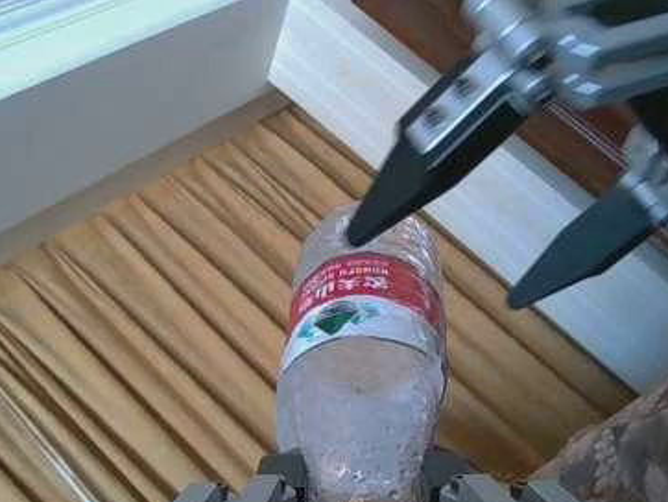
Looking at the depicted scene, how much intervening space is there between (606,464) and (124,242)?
187.0 cm

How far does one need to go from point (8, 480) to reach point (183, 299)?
84.1 cm

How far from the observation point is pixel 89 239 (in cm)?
262.4

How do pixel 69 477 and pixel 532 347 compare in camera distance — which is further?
pixel 532 347

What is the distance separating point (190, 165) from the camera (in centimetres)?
296.6

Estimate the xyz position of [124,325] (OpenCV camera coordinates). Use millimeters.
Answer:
(-714, 256, 2452)

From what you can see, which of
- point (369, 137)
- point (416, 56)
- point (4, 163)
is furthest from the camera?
point (369, 137)

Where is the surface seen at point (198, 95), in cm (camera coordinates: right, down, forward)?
(-46.6, -53.1, 252.8)

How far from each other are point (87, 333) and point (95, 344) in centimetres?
4.9

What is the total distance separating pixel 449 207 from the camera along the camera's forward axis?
2.47 m

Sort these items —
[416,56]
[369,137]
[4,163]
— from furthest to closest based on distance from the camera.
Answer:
[369,137]
[416,56]
[4,163]

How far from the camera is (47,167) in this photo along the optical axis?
215.9 centimetres

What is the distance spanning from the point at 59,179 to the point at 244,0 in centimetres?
79.7

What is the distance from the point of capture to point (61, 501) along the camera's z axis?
2.02 m

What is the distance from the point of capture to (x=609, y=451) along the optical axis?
4.567ft

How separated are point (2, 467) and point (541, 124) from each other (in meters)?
1.83

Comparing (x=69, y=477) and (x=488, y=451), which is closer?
(x=69, y=477)

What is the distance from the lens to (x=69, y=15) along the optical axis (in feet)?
6.52

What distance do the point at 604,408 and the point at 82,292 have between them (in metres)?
1.96

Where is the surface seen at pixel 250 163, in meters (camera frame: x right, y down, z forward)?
(-0.352, -0.362, 3.064)

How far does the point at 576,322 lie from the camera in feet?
7.75

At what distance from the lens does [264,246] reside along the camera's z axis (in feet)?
9.26

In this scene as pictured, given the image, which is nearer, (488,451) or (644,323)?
(644,323)
